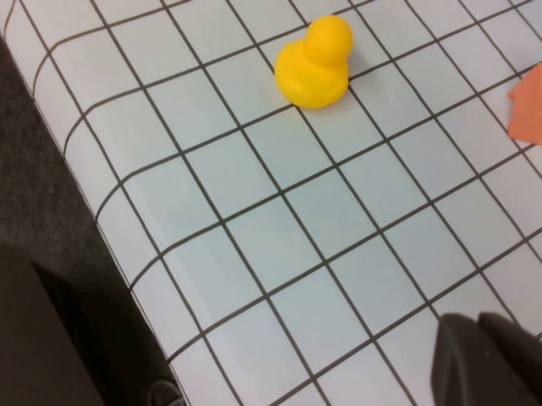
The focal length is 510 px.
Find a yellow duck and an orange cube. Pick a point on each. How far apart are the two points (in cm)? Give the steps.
Yellow duck: pixel (315, 64), depth ≈ 30.6 cm
Orange cube: pixel (527, 109), depth ≈ 31.1 cm
Difference across the image ≈ 13.1 cm
Depth difference = 31.1 - 30.6 = 0.5 cm
Straight-line distance = √(difference across the image² + depth difference²) = √(13.1² + 0.5²) = 13.1 cm
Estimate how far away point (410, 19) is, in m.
0.36
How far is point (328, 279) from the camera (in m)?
0.28
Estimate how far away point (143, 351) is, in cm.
70.4
